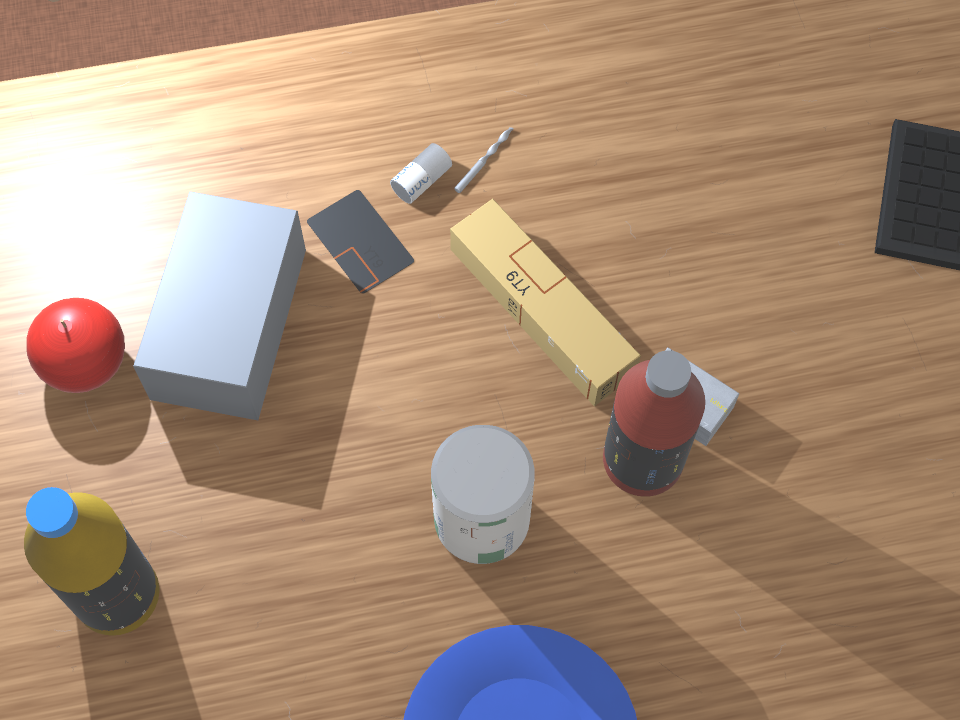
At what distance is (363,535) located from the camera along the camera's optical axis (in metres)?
1.17

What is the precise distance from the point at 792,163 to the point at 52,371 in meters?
0.64

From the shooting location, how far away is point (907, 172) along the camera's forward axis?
1.28m

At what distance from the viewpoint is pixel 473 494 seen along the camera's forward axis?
3.500 feet

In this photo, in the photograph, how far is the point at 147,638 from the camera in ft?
3.72

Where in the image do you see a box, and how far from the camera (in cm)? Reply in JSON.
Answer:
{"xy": [543, 301], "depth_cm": 120.9}

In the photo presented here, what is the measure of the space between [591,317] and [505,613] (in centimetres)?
24.4

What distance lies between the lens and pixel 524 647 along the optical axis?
3.680 feet

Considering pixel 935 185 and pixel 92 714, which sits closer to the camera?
pixel 92 714

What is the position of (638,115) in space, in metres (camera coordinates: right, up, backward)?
(0.139, 0.214, -1.327)

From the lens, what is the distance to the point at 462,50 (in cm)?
135.4

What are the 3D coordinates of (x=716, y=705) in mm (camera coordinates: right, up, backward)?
(175, -255, -1117)

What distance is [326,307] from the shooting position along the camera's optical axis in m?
1.25

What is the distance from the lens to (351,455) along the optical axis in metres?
1.20

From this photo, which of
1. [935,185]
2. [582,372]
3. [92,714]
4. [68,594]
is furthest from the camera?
[935,185]

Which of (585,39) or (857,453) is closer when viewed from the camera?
(857,453)

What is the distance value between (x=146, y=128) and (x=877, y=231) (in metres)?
0.64

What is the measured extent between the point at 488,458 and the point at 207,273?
0.919 ft
